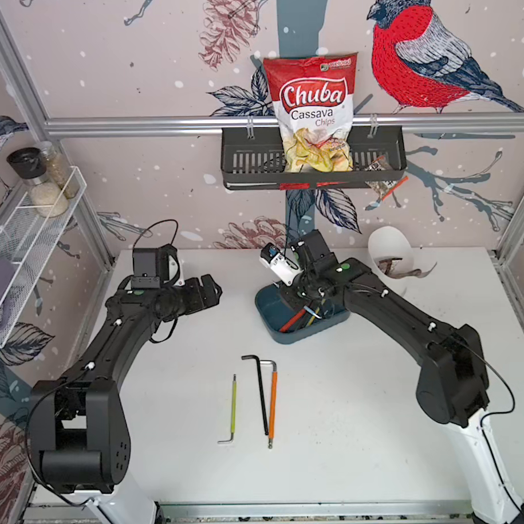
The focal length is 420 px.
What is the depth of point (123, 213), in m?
1.18
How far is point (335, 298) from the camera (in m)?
0.71
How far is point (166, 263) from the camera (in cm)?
75.3
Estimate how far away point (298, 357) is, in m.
1.03
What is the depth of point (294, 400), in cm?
94.2
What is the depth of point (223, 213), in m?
1.18
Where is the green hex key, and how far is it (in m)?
(235, 386), 0.966 m
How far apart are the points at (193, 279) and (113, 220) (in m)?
0.51
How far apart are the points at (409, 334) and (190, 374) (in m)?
0.57
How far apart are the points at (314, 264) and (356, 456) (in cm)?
42.3
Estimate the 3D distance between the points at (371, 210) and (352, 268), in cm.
52.1
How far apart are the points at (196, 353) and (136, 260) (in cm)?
37.5
